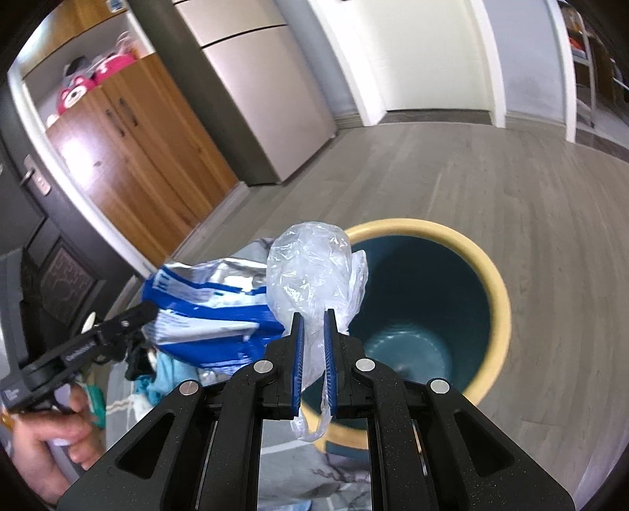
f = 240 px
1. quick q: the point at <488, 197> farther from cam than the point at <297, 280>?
yes
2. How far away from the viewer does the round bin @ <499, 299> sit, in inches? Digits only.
6.8
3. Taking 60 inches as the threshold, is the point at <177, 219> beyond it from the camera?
no
